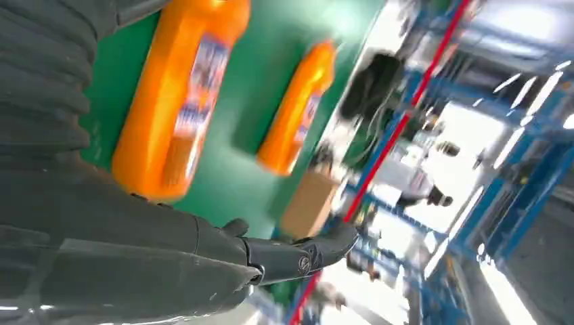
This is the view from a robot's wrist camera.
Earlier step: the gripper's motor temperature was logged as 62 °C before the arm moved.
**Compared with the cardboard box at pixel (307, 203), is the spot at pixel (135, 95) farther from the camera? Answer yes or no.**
no

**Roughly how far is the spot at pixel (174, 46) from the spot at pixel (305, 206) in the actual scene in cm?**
78.4 centimeters

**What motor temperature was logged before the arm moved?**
The logged motor temperature was 62 °C.

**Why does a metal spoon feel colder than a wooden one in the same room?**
Metal conducts heat away from your hand faster than wood does, so it feels colder.

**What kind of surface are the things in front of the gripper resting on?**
They are on a smooth, green surface.

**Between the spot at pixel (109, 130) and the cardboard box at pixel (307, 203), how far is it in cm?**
76.8 centimeters

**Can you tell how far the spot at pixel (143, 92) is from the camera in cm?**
28.8 centimeters

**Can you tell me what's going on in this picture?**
A dark robotic gripper is close to two orange bottles on a green surface, with a blurry, brightly lit workspace of blue frames and a red bar in the background.

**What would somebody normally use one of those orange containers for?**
They look like plastic bottles, which are normally used to hold and pour a liquid.

